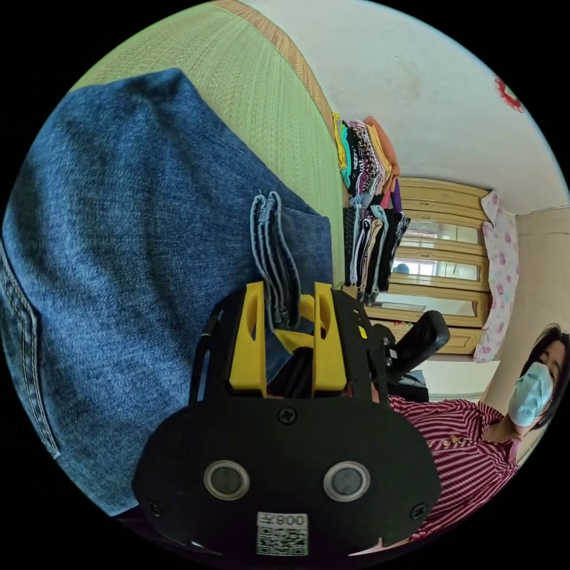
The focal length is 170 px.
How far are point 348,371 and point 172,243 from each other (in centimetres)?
13.8

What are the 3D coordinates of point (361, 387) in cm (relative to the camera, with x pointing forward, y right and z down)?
(6.0, 3.2, 4.1)

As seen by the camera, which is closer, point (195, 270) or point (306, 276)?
point (195, 270)

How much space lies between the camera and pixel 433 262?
1266 mm

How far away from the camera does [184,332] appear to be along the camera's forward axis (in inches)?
4.42

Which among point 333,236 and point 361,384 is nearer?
point 361,384

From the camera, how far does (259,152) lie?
0.646 ft

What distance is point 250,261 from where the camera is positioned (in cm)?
19.1

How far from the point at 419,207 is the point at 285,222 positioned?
5.507ft

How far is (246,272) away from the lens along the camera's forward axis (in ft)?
0.608

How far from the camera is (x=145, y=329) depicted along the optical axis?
0.080 meters

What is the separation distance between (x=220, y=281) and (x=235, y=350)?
0.093 meters

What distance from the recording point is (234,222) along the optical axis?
164 mm

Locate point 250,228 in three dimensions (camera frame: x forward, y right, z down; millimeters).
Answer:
(186, -44, -74)

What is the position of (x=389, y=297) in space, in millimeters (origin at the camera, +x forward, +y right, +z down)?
(1633, 1110, 59)

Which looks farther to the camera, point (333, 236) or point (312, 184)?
point (333, 236)

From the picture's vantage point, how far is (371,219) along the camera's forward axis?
27.25 inches

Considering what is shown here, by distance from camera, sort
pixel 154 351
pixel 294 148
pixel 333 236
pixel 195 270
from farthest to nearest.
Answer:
pixel 333 236 > pixel 294 148 > pixel 195 270 > pixel 154 351

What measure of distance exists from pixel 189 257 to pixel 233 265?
2.11 inches

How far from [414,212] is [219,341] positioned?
182.7 centimetres

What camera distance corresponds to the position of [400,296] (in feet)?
4.995

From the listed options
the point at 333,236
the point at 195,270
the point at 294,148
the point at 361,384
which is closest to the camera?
the point at 361,384

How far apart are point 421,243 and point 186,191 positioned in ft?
6.044
